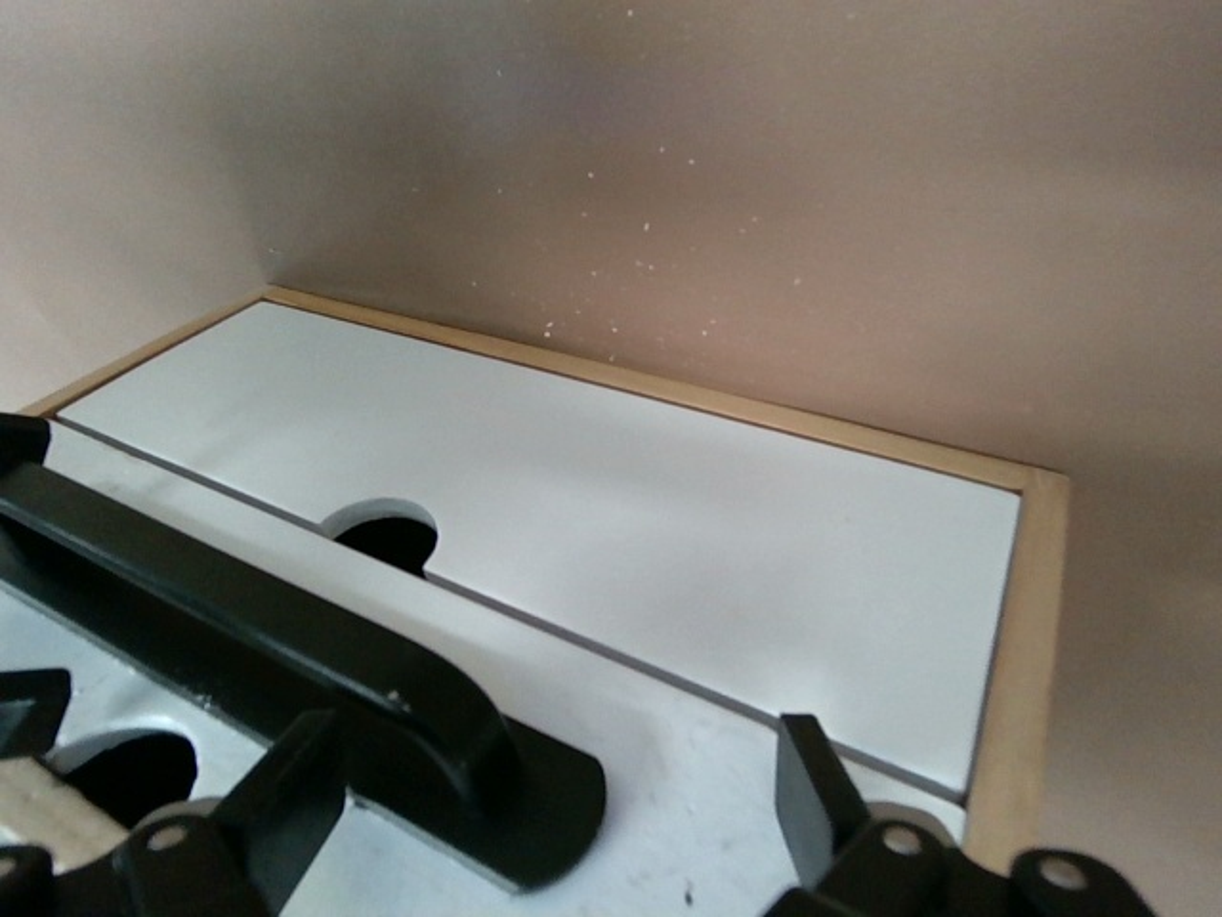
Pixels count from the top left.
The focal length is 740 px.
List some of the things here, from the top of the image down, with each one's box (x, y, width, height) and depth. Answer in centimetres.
1. white wooden box: [32, 290, 1035, 577]; 19.4 cm
2. black handle: [0, 455, 605, 431]; 13.2 cm

